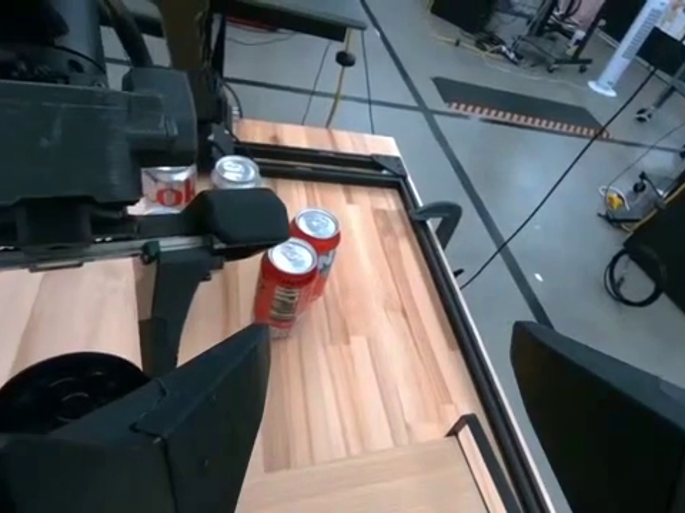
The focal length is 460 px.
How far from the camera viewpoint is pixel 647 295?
223.0cm

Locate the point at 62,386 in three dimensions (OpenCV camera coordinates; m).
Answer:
(-0.108, 0.050, 0.179)

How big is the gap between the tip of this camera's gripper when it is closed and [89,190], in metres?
0.123

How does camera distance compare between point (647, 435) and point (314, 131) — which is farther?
point (314, 131)

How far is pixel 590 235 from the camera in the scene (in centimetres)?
252.3

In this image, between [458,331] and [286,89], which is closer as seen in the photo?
[458,331]

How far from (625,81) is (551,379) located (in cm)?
572.3

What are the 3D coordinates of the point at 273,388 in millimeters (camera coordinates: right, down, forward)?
(-79, 150, 528)

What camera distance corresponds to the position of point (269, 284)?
0.510 metres

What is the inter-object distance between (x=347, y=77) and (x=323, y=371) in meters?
2.960

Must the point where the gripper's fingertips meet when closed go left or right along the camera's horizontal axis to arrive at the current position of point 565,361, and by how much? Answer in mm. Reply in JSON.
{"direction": "right", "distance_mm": 28}

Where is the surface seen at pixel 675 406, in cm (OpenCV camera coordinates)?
(4.7, 2.1, 6.3)

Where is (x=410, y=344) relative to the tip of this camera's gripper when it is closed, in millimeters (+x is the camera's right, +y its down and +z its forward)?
(78, 99, 511)

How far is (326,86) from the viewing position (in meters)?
2.977

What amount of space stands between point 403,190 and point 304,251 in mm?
385

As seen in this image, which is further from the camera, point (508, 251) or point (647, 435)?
point (508, 251)

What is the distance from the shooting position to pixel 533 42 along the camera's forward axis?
14.746 feet

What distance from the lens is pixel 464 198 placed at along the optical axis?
247.3cm

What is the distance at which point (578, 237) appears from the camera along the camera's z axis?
248.4 centimetres

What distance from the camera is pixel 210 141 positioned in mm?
727

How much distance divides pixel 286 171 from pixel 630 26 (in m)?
5.323

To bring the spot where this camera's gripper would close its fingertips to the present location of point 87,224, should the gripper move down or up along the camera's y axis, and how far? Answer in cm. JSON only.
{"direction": "up", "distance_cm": 3.2}

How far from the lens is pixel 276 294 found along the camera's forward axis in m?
0.511

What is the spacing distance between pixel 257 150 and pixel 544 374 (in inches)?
30.94

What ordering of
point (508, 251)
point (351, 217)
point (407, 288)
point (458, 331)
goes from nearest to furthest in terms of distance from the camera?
point (458, 331) → point (407, 288) → point (351, 217) → point (508, 251)

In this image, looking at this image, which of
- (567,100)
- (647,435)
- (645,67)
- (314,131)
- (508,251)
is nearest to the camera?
(647,435)

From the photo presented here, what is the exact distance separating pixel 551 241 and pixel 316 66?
6.308 feet
